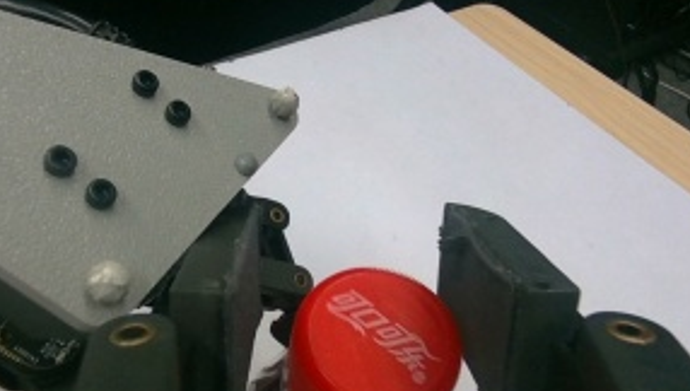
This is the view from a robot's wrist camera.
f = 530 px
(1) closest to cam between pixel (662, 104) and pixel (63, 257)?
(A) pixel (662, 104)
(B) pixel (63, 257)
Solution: (B) pixel (63, 257)
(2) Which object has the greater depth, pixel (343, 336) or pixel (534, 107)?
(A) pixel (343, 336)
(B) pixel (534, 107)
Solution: (B) pixel (534, 107)
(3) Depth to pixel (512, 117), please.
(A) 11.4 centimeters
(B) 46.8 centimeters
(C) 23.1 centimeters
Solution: (B) 46.8 centimeters
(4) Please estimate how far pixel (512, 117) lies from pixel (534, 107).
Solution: 2.8 centimeters.
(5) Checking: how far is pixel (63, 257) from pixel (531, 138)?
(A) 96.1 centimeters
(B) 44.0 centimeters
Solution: (B) 44.0 centimeters
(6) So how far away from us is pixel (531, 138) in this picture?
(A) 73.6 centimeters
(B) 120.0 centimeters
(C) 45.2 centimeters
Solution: (C) 45.2 centimeters
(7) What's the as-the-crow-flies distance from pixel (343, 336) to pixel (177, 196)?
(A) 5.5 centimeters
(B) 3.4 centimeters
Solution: (B) 3.4 centimeters
